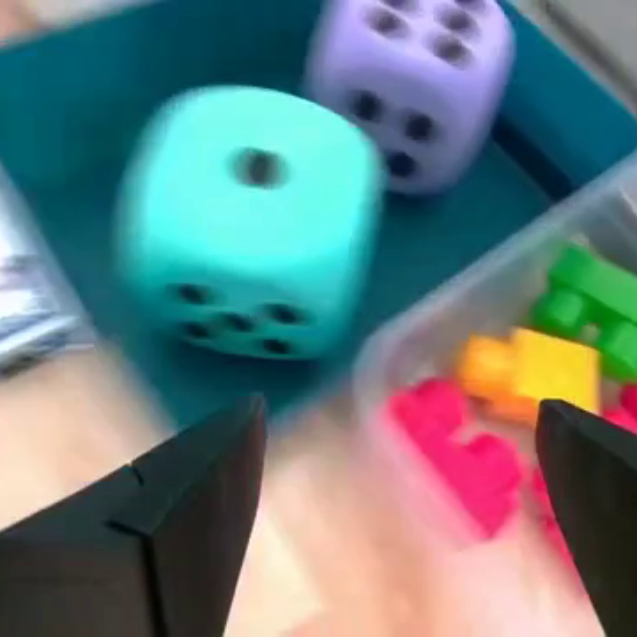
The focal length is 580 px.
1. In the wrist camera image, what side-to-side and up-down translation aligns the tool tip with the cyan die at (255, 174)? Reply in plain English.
0.043 m left and 0.033 m up in the end effector's frame.
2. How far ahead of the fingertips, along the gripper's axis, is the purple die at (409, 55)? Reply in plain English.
0.163 m in the pointing direction.
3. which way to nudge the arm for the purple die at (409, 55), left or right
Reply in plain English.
Right, no doubt.
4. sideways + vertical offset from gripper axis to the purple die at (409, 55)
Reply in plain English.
To line the gripper up with the purple die at (409, 55) in its own frame, it should move 0.014 m right and 0.074 m up.
